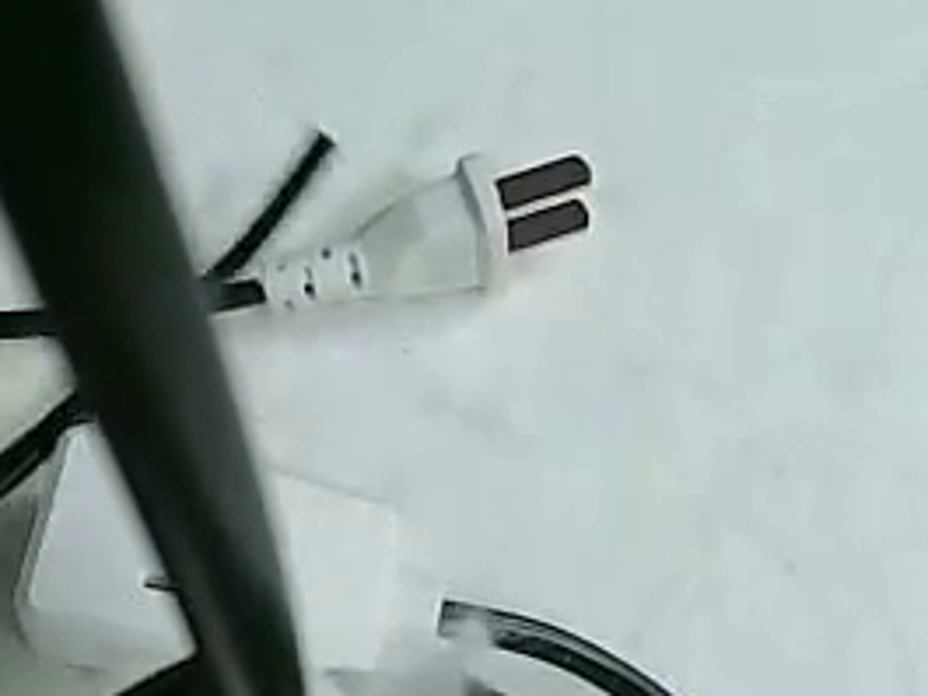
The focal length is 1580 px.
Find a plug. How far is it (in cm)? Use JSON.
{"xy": [449, 239], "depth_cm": 24.9}
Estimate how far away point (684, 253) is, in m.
0.256
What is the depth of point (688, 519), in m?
0.238
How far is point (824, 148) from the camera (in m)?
0.266
